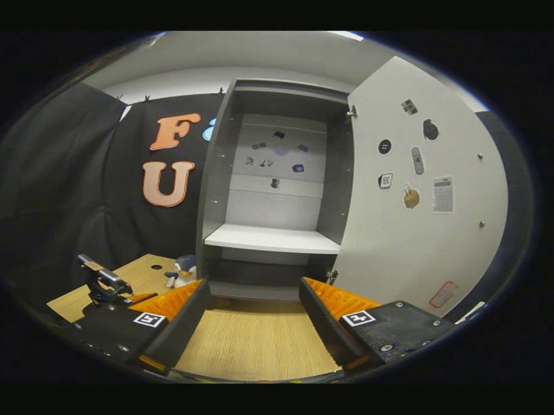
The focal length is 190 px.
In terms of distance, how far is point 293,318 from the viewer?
534mm

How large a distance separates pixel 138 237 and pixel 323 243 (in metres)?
1.029

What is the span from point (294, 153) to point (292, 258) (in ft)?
1.784

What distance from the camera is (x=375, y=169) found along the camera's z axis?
14.35 inches

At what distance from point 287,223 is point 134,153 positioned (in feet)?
3.345

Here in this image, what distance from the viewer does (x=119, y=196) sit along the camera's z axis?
2.739ft

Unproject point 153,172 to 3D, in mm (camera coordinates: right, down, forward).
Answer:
(-689, -236, 851)

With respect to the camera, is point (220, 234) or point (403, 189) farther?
point (220, 234)

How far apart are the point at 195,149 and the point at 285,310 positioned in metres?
0.958

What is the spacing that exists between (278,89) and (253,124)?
28.8cm

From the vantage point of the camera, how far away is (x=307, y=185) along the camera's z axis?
79.5cm

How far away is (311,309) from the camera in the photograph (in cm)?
10.9

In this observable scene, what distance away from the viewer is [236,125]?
0.651 metres

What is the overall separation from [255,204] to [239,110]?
458 mm

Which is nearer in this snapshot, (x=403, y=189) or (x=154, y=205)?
(x=403, y=189)

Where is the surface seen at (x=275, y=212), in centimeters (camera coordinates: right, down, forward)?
(-0.6, 2.4, 79.5)

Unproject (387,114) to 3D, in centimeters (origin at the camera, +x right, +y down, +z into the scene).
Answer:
(25.0, -22.9, 30.1)

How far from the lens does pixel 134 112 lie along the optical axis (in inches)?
31.86

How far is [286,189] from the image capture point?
79.0 centimetres

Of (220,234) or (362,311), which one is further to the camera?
(220,234)

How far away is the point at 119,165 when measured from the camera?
32.36 inches

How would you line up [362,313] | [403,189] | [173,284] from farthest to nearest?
[173,284]
[403,189]
[362,313]

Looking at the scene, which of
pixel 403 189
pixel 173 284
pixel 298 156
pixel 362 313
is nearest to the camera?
pixel 362 313
